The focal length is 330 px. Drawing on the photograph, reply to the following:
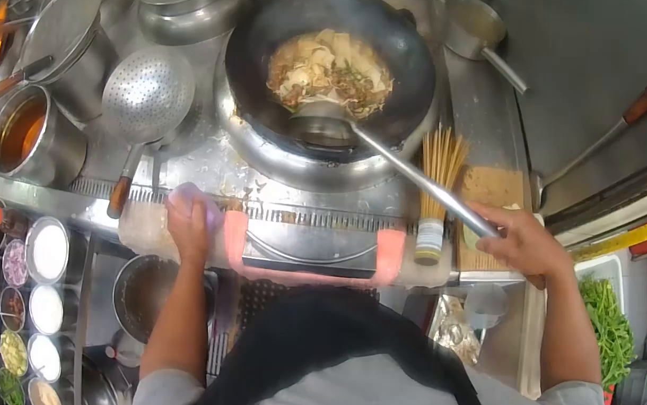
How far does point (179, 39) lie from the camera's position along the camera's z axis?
80.0 centimetres

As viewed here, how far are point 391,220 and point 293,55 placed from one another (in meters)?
0.437

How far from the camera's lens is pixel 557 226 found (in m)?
0.540

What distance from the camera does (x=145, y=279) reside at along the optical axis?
0.829m

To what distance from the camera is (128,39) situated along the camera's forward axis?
88.4 cm

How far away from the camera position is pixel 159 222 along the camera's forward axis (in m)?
0.609

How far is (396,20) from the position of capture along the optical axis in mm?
676

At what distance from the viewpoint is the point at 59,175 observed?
0.646 metres

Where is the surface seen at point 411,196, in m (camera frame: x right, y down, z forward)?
(0.201, -0.012, 0.732)

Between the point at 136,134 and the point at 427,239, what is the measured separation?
684 mm

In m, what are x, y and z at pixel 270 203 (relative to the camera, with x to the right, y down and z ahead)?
(-0.115, 0.002, 0.700)

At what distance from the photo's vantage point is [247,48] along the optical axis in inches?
24.40

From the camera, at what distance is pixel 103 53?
638 mm

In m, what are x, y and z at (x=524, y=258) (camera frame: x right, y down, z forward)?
(0.261, 0.077, 0.362)

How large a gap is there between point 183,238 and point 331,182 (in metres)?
0.347

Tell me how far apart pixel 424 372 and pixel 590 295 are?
2.825 ft

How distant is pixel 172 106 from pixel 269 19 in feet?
1.040

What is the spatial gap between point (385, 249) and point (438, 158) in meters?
0.226
